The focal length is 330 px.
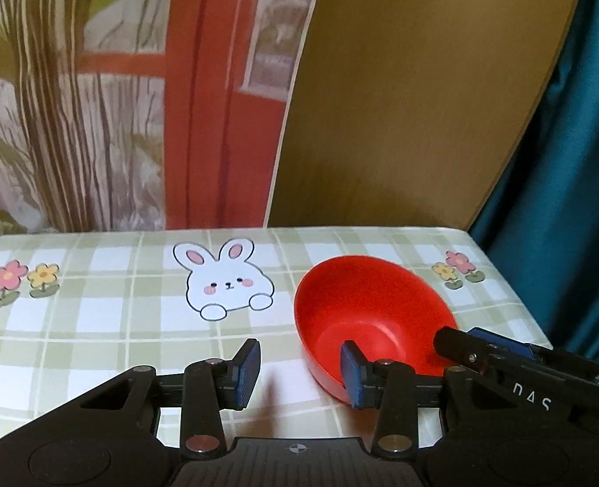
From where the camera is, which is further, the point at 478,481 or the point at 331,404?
the point at 331,404

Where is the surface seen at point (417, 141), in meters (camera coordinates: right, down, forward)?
(0.117, -0.104, 0.302)

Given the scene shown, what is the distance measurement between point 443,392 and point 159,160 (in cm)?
26.4

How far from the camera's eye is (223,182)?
286 mm

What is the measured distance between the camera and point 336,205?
1.120ft

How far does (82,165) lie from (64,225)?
0.259 feet

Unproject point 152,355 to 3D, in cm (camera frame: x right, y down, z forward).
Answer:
(-9.2, 6.8, 18.0)

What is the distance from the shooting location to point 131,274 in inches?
8.89

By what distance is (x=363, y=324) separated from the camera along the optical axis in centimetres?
21.6

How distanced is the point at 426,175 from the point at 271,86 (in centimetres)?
19.5

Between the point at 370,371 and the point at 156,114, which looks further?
the point at 156,114

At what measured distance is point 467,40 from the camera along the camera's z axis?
0.746 ft

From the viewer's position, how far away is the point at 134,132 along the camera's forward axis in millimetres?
230

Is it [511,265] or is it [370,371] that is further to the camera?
[511,265]

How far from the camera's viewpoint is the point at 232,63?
21.6cm

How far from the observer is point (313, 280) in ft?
0.632

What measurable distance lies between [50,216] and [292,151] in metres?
0.249

